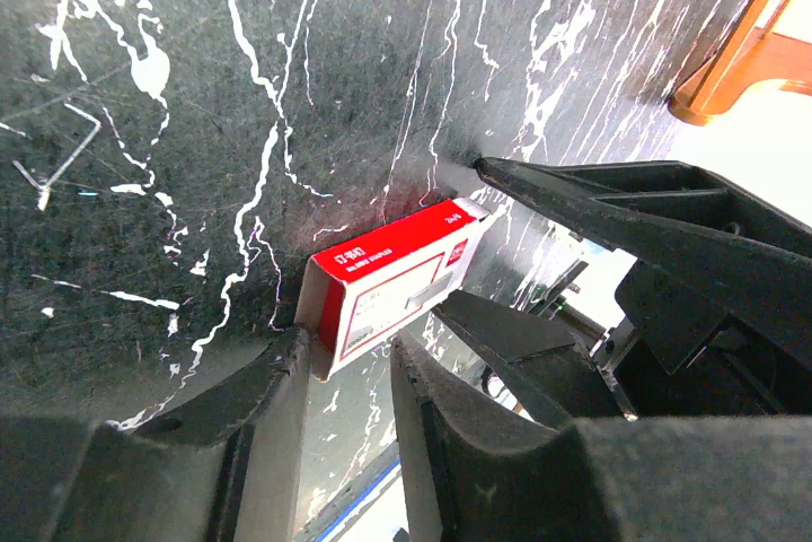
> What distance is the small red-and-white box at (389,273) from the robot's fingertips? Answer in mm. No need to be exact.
23 millimetres
